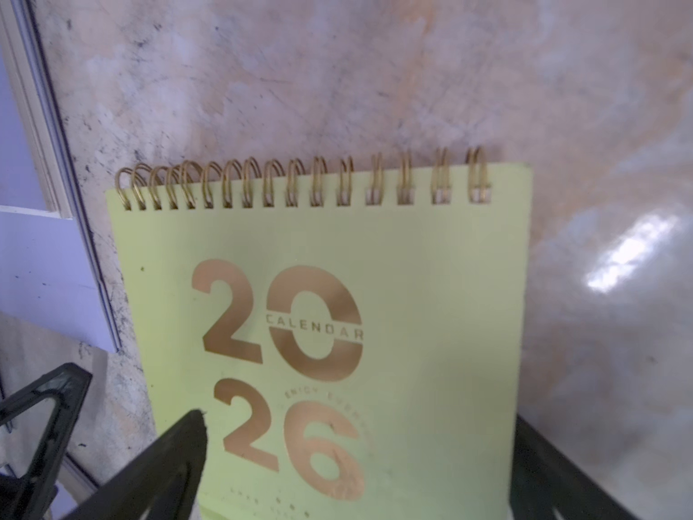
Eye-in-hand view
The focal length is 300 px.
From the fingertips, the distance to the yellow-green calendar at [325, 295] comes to 4 centimeters.
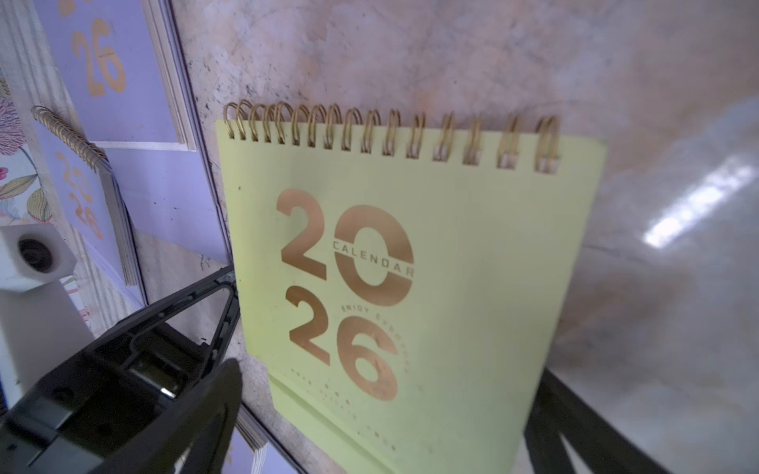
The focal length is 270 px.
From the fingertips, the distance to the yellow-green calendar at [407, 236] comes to 5 centimeters.
